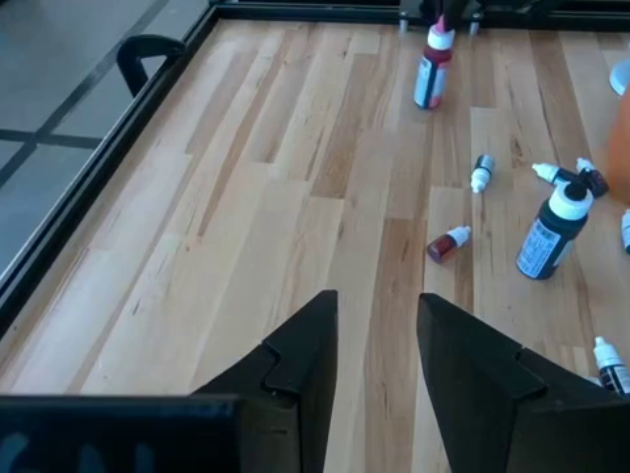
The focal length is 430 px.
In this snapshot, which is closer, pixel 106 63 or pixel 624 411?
pixel 624 411

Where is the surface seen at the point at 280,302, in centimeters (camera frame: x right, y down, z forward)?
(-3.0, 5.9, 37.9)

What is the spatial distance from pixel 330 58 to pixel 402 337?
0.43 m

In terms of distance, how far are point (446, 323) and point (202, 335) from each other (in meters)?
0.32

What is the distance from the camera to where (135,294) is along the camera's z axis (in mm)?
401

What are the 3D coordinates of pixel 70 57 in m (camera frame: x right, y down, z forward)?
(-1.283, -0.943, 2.330)

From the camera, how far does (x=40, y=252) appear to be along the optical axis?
427mm

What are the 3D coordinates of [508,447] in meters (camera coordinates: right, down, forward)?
(0.029, 0.031, 0.060)

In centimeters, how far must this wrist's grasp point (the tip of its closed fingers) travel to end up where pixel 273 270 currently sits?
29.9

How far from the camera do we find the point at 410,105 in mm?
530

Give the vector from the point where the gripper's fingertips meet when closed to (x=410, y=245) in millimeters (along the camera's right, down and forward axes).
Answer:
(73, -12, 293)

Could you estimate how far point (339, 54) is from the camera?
61.9cm

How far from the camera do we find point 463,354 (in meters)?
0.07

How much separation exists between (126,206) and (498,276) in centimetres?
38.6

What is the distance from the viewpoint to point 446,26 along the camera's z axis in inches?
16.86

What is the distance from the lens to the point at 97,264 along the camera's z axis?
42.8 centimetres

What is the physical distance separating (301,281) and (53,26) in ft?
9.61

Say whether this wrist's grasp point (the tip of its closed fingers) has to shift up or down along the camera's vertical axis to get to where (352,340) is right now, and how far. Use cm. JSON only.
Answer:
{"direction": "down", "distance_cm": 6.6}

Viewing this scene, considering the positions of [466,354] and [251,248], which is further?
[251,248]

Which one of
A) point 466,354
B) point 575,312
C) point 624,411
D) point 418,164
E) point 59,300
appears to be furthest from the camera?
point 418,164

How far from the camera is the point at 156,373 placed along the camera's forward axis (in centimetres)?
35.2

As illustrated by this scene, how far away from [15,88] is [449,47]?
2.42 metres

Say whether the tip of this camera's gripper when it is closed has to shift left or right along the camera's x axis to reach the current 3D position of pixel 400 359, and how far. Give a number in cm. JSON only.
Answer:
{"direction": "right", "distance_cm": 5.1}

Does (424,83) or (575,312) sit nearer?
(575,312)

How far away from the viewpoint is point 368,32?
65.2 cm

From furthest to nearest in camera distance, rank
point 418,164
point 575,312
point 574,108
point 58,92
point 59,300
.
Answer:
1. point 58,92
2. point 574,108
3. point 418,164
4. point 59,300
5. point 575,312

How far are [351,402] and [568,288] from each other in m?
0.21
